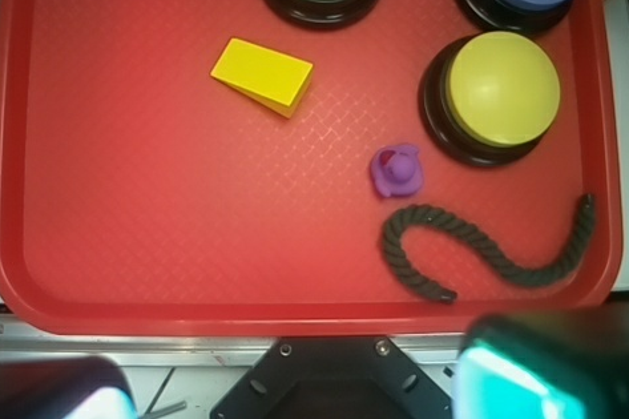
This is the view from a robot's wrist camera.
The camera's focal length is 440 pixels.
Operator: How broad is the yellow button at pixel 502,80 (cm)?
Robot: 6.6 centimeters
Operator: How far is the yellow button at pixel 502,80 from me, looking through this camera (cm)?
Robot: 24.8 centimeters
